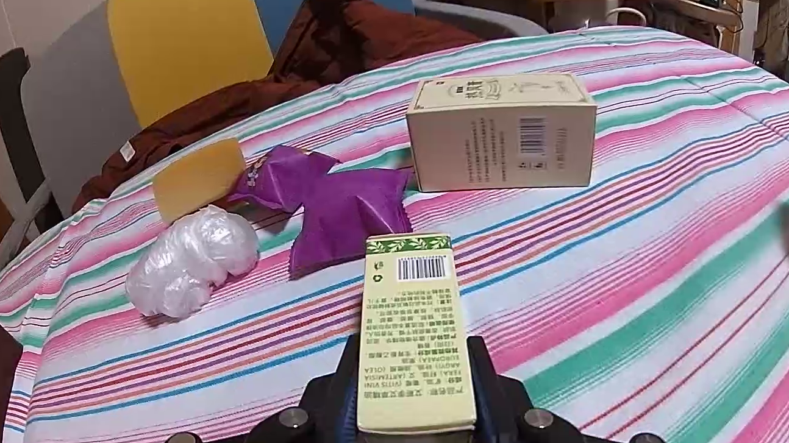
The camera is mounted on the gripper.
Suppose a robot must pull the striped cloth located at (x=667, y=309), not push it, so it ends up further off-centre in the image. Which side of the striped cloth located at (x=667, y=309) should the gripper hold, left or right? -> right
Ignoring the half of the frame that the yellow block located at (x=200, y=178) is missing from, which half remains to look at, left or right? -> left
